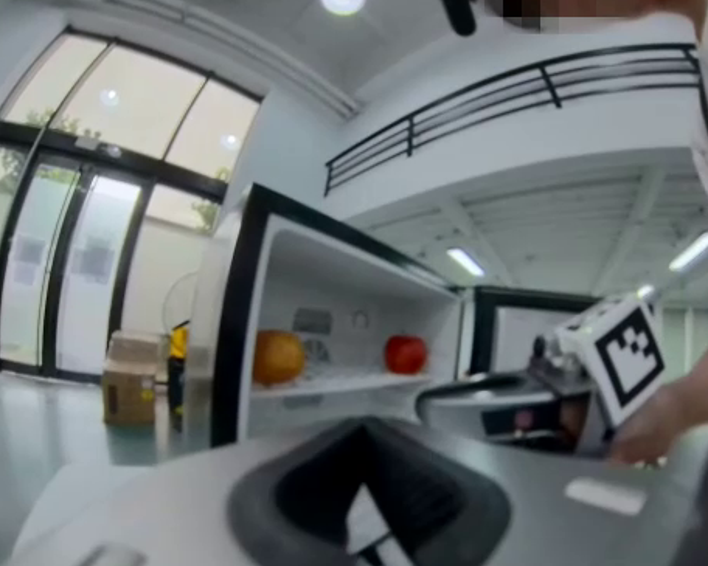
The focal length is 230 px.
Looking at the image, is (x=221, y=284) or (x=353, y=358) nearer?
(x=221, y=284)

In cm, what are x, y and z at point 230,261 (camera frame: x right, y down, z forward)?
(-8.8, -1.6, 15.7)

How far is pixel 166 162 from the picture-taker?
225.8 centimetres

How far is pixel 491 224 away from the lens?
2637 millimetres

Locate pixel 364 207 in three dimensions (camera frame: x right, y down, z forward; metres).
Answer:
(0.110, -0.847, 2.541)

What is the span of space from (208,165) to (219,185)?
32.4cm

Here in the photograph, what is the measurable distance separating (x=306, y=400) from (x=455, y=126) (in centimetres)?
268.0

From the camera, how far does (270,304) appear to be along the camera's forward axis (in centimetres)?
37.4

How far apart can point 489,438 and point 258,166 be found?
3471mm

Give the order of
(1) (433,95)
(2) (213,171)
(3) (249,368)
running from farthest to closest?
(2) (213,171), (1) (433,95), (3) (249,368)

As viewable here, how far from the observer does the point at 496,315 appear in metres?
0.365

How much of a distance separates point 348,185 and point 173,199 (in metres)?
2.205

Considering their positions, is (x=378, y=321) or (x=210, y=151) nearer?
(x=378, y=321)

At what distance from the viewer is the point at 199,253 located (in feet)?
8.548

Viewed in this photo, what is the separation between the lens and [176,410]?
176.5 cm

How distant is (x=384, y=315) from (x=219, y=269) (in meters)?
0.394

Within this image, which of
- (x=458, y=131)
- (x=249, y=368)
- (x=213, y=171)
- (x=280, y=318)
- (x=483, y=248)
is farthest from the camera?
(x=483, y=248)

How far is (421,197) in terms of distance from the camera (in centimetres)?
206.7

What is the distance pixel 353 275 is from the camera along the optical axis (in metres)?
0.321

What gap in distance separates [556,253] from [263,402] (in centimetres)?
411.0

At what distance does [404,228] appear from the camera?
10.550 ft

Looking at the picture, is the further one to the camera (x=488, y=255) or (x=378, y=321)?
(x=488, y=255)

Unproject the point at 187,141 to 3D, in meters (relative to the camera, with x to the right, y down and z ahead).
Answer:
(-2.139, -1.855, 2.420)
